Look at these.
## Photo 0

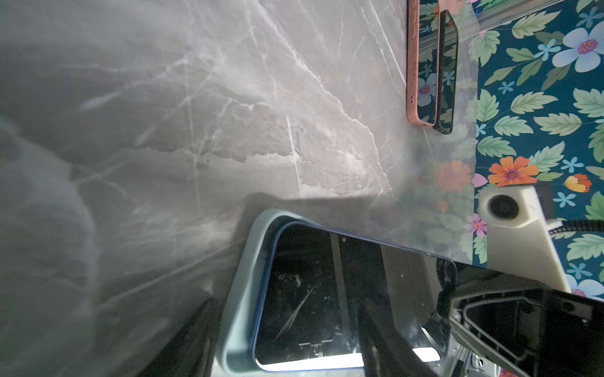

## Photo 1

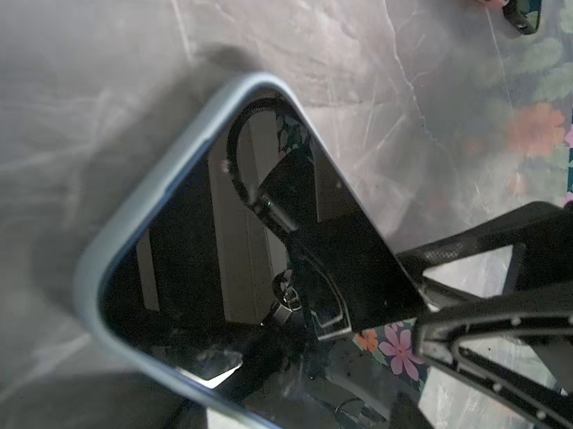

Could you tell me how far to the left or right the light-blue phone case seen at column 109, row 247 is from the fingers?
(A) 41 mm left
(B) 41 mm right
(A)
